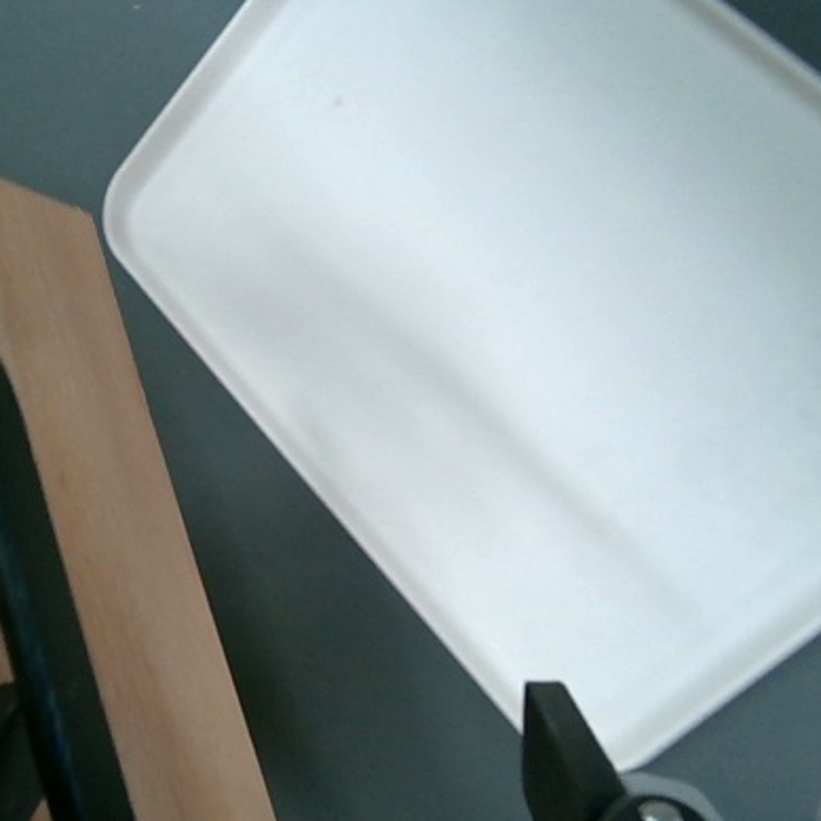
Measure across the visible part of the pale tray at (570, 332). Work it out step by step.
Actual span ≈ 27.2 cm
Edge pixels: (318, 493), (811, 72)
Apparent span = sqrt((811 - 318)^2 + (493 - 72)^2) = 648 px
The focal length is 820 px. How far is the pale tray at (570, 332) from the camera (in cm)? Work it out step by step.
Depth = focal length * actual span / apparent span = 820 * 27.2 / 648 = 34.4 cm
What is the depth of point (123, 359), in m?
0.261
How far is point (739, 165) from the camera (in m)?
0.327
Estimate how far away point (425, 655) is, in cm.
38.1
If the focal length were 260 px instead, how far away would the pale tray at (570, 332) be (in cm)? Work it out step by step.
Depth = focal length * actual span / apparent span = 260 * 27.2 / 648 = 10.9 cm
